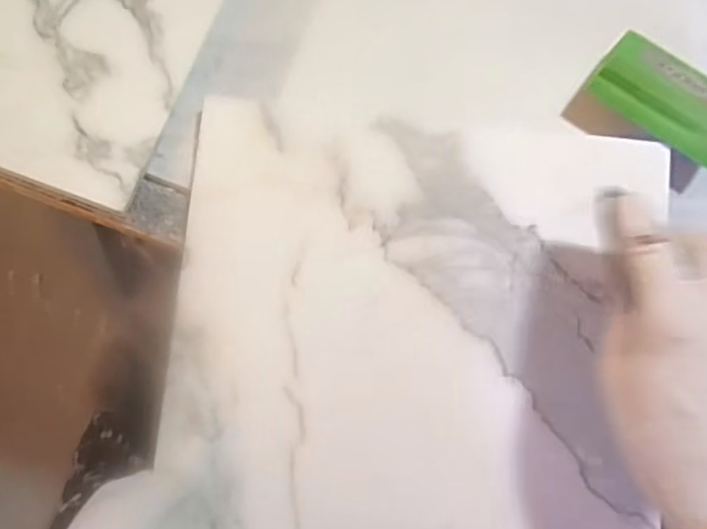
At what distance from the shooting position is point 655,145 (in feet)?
1.571

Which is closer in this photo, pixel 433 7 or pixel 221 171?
pixel 221 171

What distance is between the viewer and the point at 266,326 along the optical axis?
422mm

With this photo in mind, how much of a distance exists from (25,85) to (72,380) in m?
0.805

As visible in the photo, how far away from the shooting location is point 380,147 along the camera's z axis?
456mm

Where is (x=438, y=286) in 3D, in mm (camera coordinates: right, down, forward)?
(50, 14, 446)

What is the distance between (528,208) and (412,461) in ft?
0.578

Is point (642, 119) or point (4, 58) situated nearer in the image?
point (4, 58)

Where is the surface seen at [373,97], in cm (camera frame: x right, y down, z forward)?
(1.1, -11.3, 46.5)

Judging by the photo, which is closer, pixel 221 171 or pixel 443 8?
pixel 221 171

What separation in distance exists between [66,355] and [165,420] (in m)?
0.821

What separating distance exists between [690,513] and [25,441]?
1.010 metres

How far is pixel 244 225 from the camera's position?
42.8cm

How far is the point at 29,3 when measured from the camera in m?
0.441

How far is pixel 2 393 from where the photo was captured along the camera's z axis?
106.4cm

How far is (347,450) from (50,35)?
343mm

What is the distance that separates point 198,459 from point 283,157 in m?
0.198

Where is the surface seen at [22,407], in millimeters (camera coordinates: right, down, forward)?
(-558, 242, 1069)

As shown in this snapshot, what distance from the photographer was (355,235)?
0.444 m

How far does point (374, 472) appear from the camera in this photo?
1.410 ft

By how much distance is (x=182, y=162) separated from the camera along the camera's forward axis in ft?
1.454
